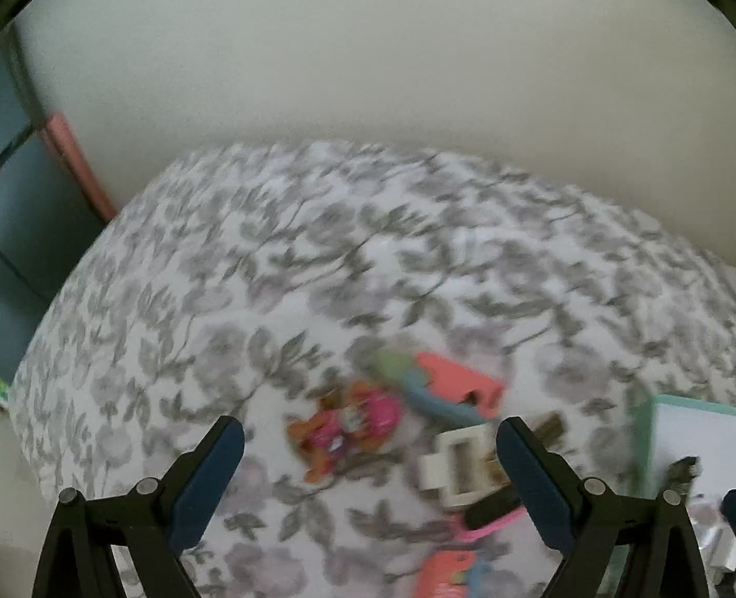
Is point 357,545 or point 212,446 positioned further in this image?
point 357,545

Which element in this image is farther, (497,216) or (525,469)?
(497,216)

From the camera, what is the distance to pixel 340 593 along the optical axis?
0.149 m

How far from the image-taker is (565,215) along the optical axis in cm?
32.9

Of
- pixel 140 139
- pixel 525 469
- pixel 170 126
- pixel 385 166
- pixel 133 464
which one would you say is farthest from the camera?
pixel 140 139

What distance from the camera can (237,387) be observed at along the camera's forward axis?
253mm

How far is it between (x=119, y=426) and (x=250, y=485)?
0.175 metres

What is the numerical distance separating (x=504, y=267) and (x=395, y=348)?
0.136m

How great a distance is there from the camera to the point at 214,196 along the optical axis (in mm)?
449

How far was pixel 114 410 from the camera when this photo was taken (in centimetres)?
25.0

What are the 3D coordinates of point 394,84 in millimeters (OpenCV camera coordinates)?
(38, -325, 400)

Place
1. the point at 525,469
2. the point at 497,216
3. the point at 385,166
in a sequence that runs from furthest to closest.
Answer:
1. the point at 385,166
2. the point at 497,216
3. the point at 525,469

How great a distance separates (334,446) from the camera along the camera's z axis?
19.3 cm

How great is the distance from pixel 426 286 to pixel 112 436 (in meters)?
0.363

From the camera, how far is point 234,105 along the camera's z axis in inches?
20.39

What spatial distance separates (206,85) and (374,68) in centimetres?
37.2

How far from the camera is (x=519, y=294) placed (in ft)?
0.889

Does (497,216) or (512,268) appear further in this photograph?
(497,216)

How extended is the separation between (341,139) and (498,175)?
10.70 inches

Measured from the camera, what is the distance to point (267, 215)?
38.9cm

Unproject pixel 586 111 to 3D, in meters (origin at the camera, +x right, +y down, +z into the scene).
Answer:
(0.293, -0.266, 0.300)

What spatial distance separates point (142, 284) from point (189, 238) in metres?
0.093

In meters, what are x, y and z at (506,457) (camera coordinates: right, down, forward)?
(0.050, 0.056, 0.096)
